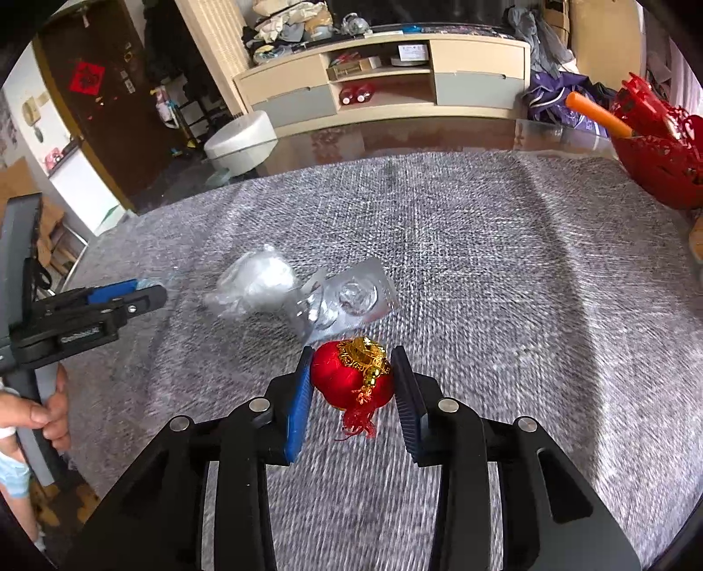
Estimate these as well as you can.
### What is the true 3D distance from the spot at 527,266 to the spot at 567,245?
4.5 cm

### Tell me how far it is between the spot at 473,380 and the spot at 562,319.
7.2 cm

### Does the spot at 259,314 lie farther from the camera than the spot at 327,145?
nope

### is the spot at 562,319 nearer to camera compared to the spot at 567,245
yep

